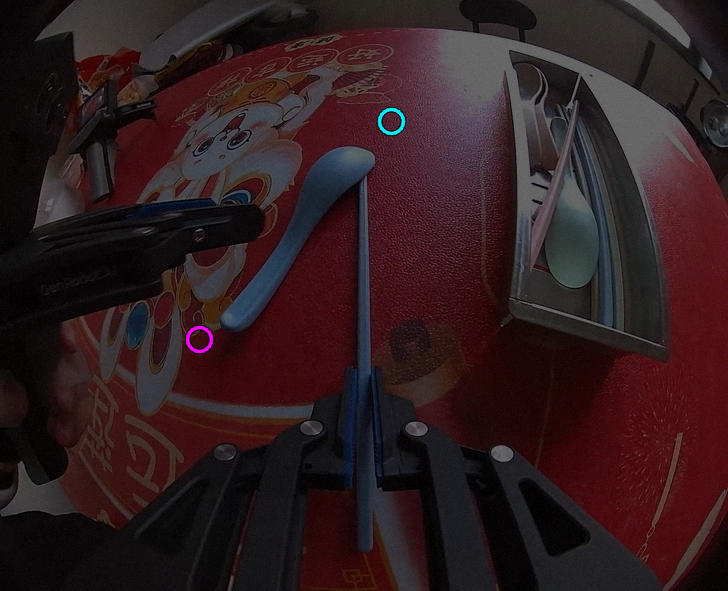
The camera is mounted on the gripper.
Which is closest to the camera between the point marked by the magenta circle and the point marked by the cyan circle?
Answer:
the point marked by the magenta circle
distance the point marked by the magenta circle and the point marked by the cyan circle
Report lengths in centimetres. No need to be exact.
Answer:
roughly 22 cm
